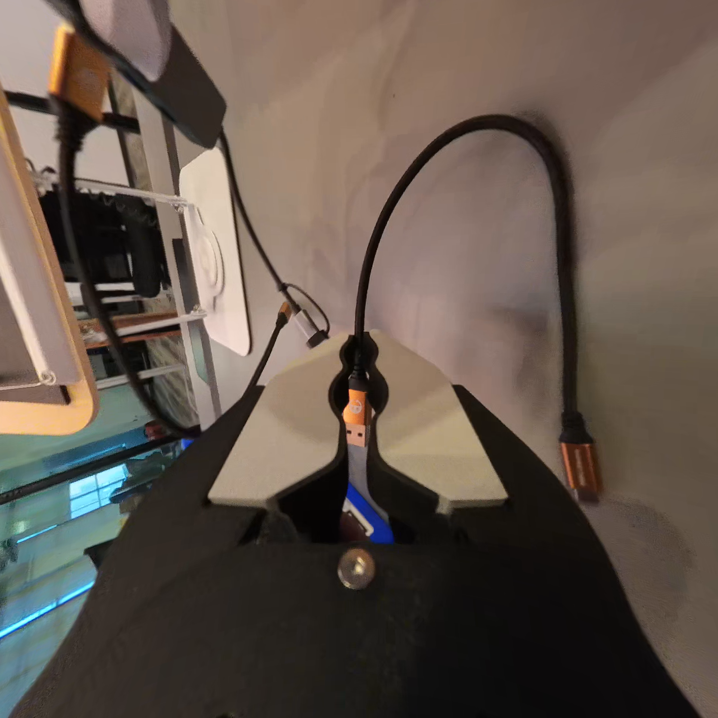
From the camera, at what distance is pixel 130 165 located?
3500 millimetres

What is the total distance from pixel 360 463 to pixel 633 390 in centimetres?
18.9

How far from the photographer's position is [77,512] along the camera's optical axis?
190.35 inches

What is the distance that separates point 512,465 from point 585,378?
0.077 meters

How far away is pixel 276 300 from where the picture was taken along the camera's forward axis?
295 millimetres

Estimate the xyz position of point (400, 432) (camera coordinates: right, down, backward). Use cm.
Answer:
(1.1, 1.9, -7.8)

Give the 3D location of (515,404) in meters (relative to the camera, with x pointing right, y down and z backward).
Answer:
(0.075, 0.022, -0.145)

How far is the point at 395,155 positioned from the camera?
0.162 m

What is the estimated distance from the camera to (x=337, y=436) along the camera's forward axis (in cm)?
7.7

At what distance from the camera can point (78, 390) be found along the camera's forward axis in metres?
0.300

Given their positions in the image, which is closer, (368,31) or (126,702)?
(126,702)

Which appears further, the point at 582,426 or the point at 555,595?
the point at 582,426

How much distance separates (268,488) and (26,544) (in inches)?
281.43

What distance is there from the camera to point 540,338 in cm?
13.0

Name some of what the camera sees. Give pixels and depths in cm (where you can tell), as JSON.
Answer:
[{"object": "hub", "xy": [182, 89], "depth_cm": 12.8}, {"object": "black cable", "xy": [458, 128]}, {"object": "orange USB plug", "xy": [355, 421], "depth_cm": 13.3}]

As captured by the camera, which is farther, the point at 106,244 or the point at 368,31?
the point at 106,244

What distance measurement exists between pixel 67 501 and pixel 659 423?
7.047 metres

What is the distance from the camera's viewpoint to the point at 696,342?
97 mm
